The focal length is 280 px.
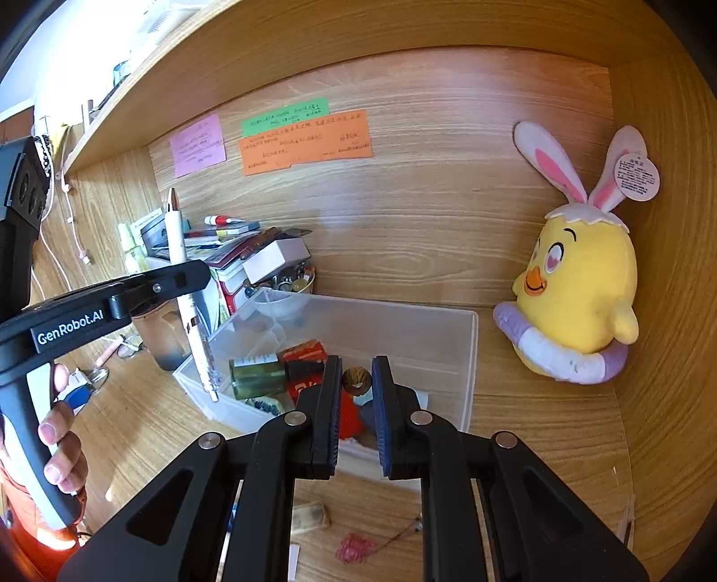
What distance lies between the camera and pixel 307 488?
0.19 metres

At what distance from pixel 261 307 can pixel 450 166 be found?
0.952 ft

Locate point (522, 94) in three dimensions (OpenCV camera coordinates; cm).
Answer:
(18.9, -22.7, 20.3)

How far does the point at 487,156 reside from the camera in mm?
265

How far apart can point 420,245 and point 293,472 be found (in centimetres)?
33.4

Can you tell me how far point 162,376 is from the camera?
0.33 meters

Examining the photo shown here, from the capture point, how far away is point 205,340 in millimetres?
163

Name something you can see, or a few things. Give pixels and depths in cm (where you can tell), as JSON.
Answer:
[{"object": "small brown bead", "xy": [357, 378], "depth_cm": 12.4}, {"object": "bin", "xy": [466, 358]}, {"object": "red charm", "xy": [354, 549]}, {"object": "green bottle", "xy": [258, 374], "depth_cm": 23.6}, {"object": "red packet", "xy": [305, 354], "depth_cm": 29.3}]

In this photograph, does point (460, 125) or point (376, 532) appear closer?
point (376, 532)

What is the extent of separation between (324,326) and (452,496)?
0.951 ft

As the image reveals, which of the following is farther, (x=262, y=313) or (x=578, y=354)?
(x=262, y=313)

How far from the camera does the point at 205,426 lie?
0.26 m

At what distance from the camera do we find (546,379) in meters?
0.24

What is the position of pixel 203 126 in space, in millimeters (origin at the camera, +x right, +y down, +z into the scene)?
(-253, -286, 350)

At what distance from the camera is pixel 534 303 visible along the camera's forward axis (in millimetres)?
219

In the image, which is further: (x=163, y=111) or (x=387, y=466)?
(x=163, y=111)

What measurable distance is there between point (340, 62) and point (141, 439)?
0.52 meters

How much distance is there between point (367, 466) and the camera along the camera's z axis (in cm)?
17.6
